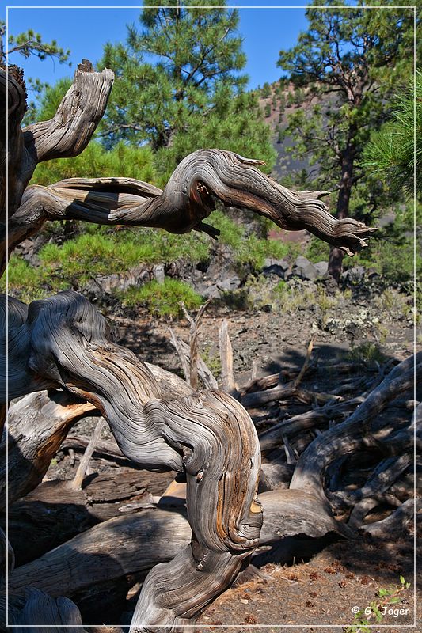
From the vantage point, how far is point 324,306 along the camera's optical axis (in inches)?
496

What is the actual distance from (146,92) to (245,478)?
10209 millimetres

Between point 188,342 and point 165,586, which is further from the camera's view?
point 188,342

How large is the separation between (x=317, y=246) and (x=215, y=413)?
21628 millimetres

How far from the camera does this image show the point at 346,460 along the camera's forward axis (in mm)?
5742

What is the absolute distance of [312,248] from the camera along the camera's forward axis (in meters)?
25.4

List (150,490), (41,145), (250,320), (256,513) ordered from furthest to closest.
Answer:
(250,320) > (150,490) > (41,145) > (256,513)

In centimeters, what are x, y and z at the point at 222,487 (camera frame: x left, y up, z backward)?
(-4, -64, -213)

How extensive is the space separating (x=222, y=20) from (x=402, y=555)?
1115 centimetres

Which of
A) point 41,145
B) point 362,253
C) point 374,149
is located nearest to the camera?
point 41,145

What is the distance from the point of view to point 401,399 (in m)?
6.53

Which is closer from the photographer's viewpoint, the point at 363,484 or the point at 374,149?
the point at 374,149

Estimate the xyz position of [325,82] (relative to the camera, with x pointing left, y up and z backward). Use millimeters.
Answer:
(-3423, 7025, -17094)

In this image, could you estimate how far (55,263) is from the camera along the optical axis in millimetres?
7555

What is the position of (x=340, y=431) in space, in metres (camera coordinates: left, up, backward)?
(-1.18, -1.04, -5.16)

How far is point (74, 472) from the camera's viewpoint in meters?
6.11

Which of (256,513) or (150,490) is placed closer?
(256,513)

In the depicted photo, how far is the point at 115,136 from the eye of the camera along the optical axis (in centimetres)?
1240

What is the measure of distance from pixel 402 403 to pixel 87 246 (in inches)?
167

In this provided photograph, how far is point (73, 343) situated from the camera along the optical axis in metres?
2.37

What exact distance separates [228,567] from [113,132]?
11176mm

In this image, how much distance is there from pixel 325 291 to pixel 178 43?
6.78m

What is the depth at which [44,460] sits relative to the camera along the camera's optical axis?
10.4ft
